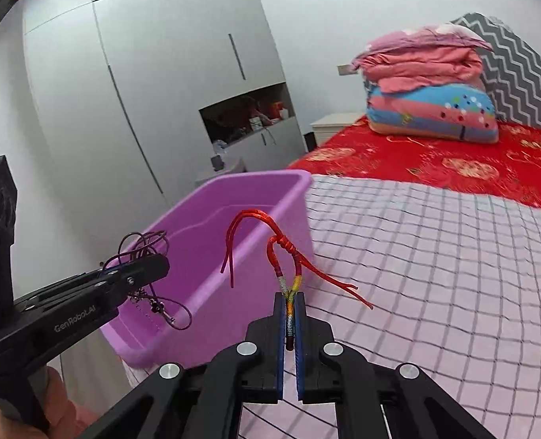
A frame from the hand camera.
Question: For this image, is the camera closer to the spot at pixel <377, 273> or not, when compared with the spot at pixel <146, 66>? Return JSON.
Answer: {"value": true}

Question: Now determine: the spot at pixel <475, 164> or the spot at pixel <374, 155>, which is farther from the camera? Return JSON.
Answer: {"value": "spot at pixel <374, 155>"}

Question: Find the depth of the spot at pixel <251, 290>. Measure in cm. Roughly is fine. Return JSON.
Answer: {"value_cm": 29}

Question: the camera and the spot at pixel <199, 339> more than 40 cm apart? Return JSON.
Answer: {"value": false}

Question: Compute the depth of the spot at pixel <83, 230> in camera coordinates. Measure in cm. Roughly is fine. Return JSON.
Answer: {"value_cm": 146}

